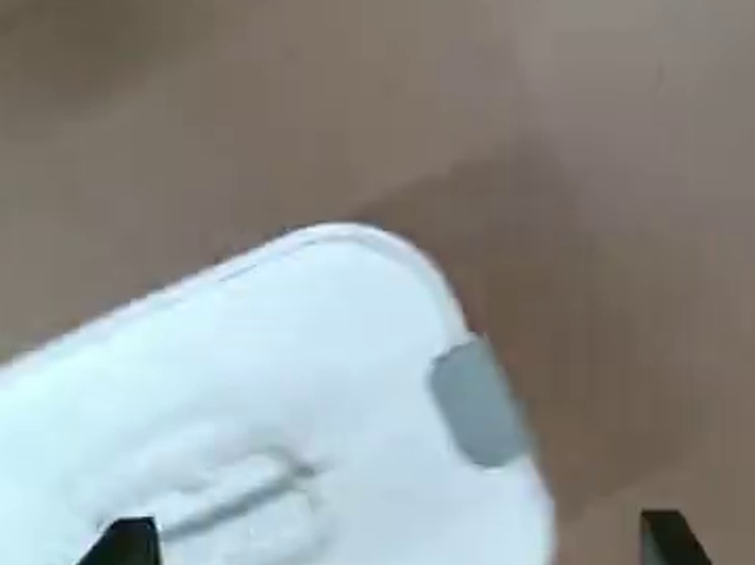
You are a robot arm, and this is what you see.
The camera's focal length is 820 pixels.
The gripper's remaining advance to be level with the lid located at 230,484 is 263 millimetres.
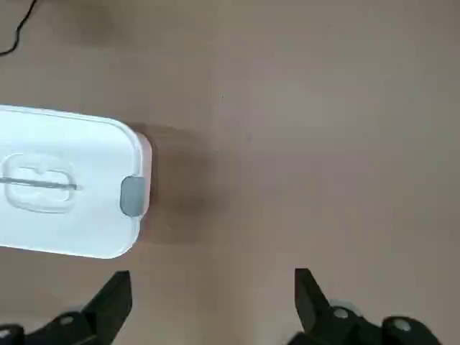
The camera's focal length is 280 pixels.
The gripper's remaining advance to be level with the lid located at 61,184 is 301 millimetres.
